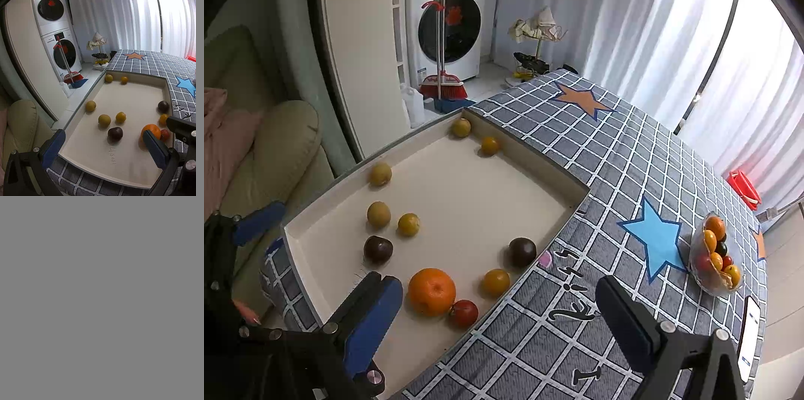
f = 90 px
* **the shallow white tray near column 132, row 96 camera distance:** 25 cm
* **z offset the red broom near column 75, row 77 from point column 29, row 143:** 89 cm
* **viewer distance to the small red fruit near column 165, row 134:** 13 cm
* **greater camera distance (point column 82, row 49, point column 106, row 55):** point column 82, row 49
